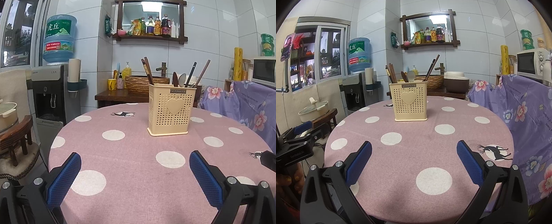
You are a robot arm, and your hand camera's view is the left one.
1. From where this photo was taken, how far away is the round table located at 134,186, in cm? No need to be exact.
22
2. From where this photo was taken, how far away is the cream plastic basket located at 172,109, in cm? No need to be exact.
40
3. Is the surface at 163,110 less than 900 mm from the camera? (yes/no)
yes
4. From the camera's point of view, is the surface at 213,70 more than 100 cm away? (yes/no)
yes
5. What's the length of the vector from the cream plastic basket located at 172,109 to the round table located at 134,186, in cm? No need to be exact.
25
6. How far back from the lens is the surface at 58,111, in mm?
876
